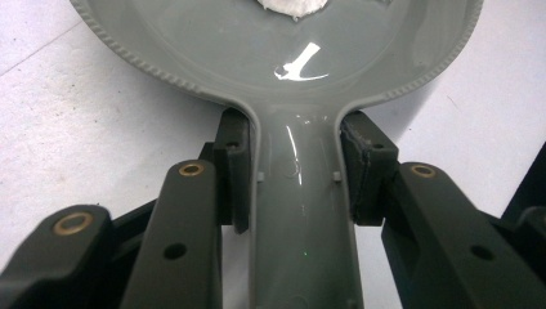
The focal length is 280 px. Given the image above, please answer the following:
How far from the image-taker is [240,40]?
0.123m

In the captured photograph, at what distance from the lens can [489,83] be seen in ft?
0.472

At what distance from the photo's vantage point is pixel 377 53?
5.14 inches

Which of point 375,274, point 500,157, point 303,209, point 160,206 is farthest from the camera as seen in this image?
point 500,157

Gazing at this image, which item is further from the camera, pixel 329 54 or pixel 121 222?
pixel 329 54

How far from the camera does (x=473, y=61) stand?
0.479 ft

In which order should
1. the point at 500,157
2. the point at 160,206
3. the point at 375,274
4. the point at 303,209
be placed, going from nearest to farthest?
the point at 160,206
the point at 303,209
the point at 375,274
the point at 500,157

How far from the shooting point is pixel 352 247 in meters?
0.078

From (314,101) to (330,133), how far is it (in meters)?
0.022

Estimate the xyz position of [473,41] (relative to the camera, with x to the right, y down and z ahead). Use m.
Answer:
(0.108, -0.061, 0.149)

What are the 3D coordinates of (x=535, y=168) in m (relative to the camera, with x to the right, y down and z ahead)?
(0.127, 0.006, 0.135)

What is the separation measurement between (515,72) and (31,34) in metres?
0.235

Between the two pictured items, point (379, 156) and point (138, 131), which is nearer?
point (379, 156)

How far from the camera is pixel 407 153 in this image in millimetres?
128

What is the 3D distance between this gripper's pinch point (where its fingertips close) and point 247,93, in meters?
0.025

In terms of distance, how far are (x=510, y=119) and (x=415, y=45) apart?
67 mm

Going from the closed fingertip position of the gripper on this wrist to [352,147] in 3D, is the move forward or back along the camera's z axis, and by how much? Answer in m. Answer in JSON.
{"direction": "back", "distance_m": 0.024}

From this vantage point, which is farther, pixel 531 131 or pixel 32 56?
pixel 531 131

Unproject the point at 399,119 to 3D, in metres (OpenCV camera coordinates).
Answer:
(0.060, -0.017, 0.132)

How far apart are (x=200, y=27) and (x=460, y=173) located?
135mm

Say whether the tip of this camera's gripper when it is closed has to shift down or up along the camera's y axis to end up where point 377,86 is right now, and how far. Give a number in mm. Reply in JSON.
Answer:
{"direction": "up", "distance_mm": 21}

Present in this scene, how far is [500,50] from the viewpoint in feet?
0.492

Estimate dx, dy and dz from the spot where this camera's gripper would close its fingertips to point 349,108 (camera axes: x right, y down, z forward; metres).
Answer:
(0.021, -0.011, -0.013)

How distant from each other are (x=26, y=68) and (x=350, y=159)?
0.443 ft

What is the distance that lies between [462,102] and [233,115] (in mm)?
117

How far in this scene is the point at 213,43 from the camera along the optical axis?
0.394ft

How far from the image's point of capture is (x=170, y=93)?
121mm
